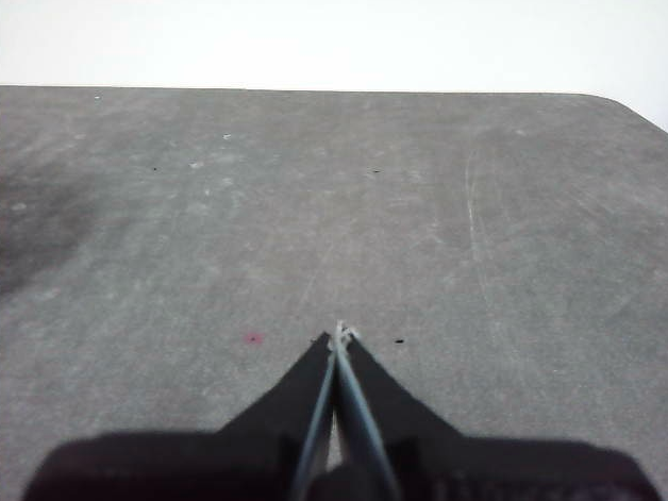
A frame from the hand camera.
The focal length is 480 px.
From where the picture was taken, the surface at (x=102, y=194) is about 17.7 inches away.
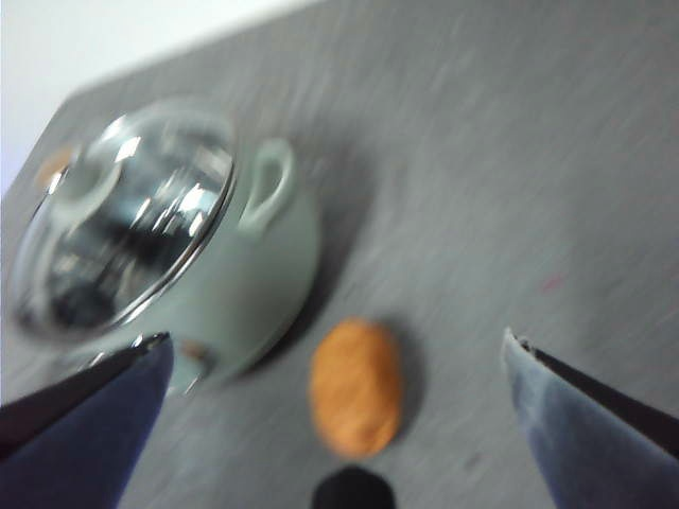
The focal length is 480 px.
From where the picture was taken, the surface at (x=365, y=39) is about 23.1 inches away.
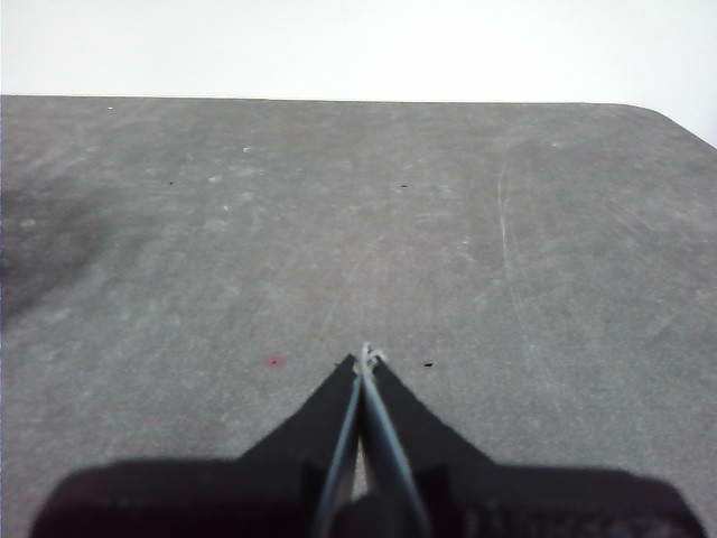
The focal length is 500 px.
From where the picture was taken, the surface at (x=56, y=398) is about 10.7 inches away.
